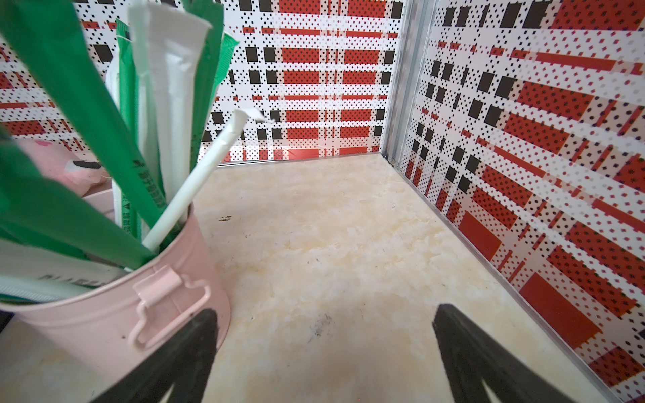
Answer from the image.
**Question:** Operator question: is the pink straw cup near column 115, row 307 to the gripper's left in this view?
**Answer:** yep

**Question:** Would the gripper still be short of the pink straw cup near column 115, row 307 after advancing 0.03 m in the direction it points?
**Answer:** nope

